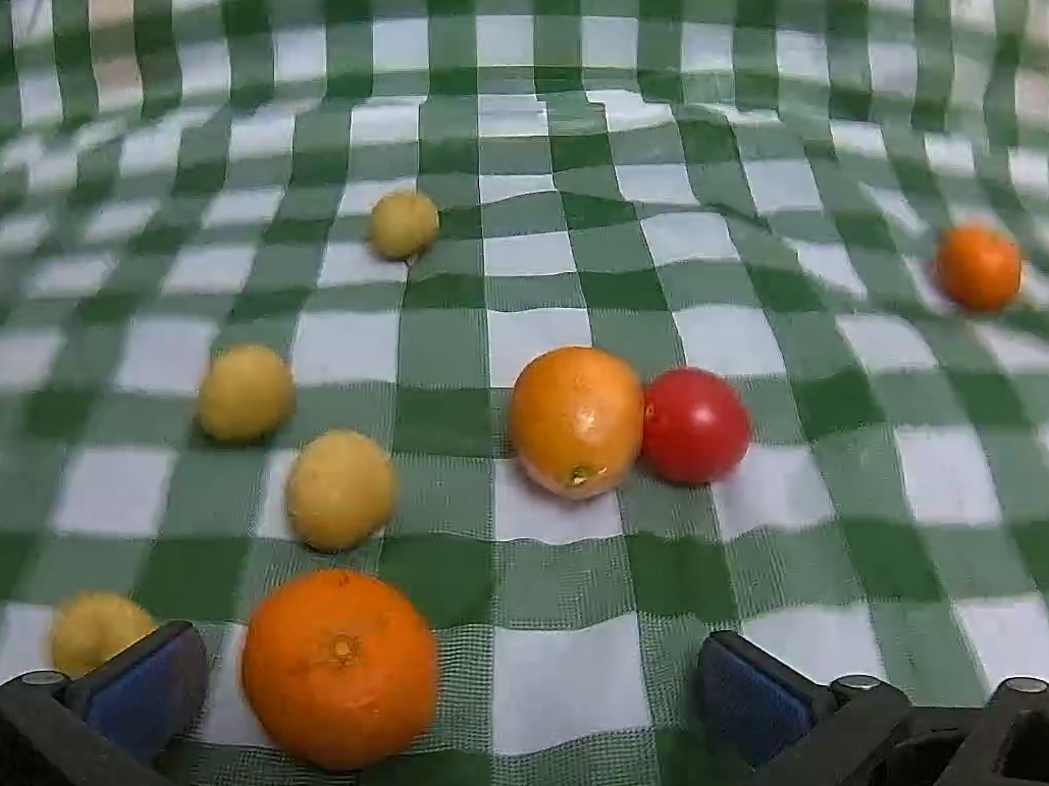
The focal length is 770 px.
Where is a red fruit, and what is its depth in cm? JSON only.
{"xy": [693, 423], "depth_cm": 18.4}
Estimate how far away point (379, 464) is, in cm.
17.6
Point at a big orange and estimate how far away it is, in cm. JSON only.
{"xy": [338, 670], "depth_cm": 12.7}
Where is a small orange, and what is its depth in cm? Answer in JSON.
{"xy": [979, 267], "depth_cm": 23.7}
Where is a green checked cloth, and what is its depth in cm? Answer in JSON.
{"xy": [563, 566], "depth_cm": 17.3}
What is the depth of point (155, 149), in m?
0.351
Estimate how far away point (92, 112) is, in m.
0.418
